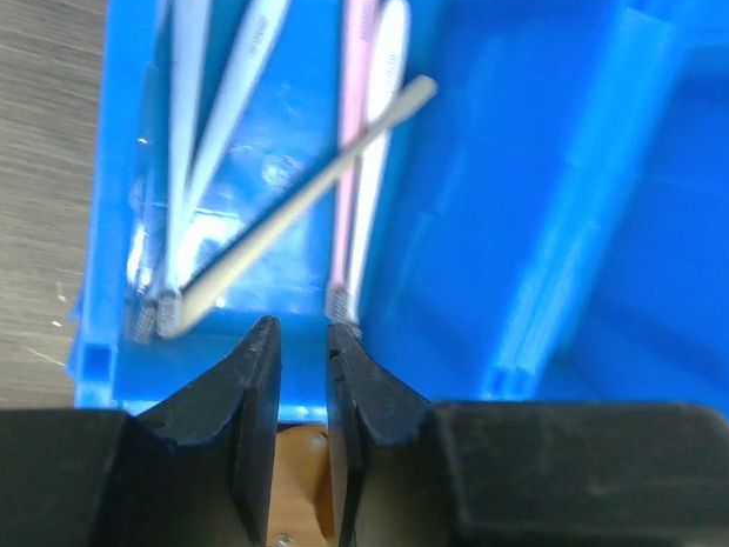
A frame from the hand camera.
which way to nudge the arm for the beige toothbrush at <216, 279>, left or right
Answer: left
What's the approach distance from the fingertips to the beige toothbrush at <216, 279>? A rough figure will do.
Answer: ~8 cm
